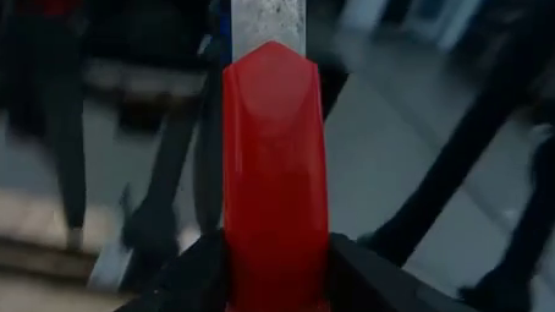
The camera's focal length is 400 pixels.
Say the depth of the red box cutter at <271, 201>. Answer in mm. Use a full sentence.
The z-distance from the camera to the red box cutter at <271, 201> is 95 mm.

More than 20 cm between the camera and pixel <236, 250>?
No

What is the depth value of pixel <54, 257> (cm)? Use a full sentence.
Pixel <54, 257> lies at roughly 62.2 cm from the camera.

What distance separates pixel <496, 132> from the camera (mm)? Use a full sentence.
In camera coordinates, pixel <496, 132> has a depth of 500 mm.

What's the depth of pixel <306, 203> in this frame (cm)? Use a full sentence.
Looking through the camera, pixel <306, 203> is about 9.6 cm away.

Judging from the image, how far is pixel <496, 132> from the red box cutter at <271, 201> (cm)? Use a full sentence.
Taking depth into account, pixel <496, 132> and the red box cutter at <271, 201> are 48.5 cm apart.

